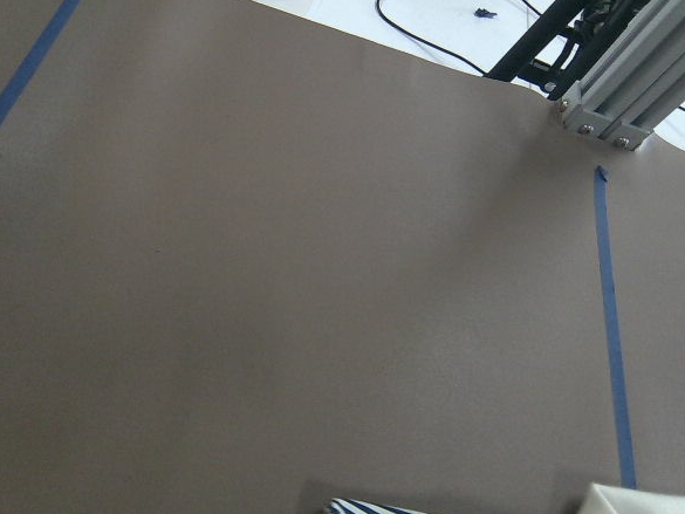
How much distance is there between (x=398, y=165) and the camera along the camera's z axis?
0.370 metres

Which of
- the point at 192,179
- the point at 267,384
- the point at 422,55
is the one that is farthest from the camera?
the point at 422,55

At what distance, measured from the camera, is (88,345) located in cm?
26.3

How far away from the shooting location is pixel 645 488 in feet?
1.002

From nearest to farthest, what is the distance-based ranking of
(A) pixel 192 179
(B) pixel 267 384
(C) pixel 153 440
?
1. (C) pixel 153 440
2. (B) pixel 267 384
3. (A) pixel 192 179

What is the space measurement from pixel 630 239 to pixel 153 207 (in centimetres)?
32.8

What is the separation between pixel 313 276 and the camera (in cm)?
31.3

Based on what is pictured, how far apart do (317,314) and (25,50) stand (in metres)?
0.243

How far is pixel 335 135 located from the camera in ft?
1.207

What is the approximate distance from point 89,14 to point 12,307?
0.687ft

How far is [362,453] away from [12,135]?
259 mm

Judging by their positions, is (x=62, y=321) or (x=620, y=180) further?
(x=620, y=180)

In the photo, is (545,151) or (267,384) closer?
(267,384)

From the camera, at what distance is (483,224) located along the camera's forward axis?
366 mm

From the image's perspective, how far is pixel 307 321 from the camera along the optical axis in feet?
0.981

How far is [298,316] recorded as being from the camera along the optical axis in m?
0.299

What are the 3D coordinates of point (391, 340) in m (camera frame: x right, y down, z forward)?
(0.028, 0.047, 0.308)

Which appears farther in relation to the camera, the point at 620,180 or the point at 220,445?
the point at 620,180

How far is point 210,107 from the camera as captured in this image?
351 millimetres

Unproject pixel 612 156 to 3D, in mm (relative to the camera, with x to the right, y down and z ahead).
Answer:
(216, -80, 435)

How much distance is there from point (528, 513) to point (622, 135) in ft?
0.980

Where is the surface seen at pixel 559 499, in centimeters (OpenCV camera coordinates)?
(11.6, 12.9, 29.0)

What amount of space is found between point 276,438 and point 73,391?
0.098 m
